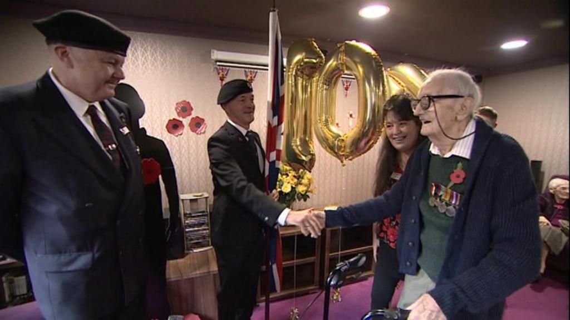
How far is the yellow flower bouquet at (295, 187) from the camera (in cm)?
177.0
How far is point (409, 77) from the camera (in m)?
1.438
